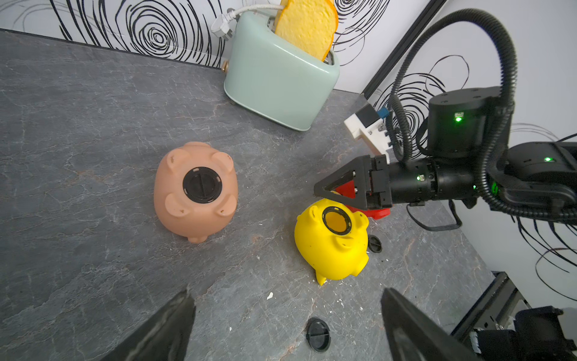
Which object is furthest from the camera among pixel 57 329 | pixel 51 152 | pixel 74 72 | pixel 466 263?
pixel 466 263

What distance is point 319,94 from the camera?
433mm

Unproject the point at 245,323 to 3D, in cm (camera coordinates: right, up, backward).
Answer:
(-5.5, -17.4, -26.7)

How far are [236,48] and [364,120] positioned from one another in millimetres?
285

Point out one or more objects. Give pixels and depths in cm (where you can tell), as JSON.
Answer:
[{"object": "red piggy bank", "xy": [374, 212]}, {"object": "pale pink piggy bank", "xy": [195, 190], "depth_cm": 23.8}, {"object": "yellow piggy bank", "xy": [332, 241], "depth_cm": 27.8}]

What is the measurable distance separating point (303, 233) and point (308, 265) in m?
0.08

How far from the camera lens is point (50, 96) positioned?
12.47 inches

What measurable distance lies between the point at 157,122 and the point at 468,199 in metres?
0.49

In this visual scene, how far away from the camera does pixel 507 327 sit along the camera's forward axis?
462 mm

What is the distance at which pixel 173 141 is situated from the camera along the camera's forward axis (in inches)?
14.34

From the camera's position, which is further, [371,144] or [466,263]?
[466,263]

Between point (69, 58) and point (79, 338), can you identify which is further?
point (69, 58)

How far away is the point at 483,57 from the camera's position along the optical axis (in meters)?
0.57

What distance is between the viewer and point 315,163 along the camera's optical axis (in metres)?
0.49

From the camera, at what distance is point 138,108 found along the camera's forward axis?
370 mm

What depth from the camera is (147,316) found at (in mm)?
232

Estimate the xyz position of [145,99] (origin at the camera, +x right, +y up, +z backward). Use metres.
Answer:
(-0.270, 0.148, -0.386)

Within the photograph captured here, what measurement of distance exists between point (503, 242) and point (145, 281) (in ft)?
2.80
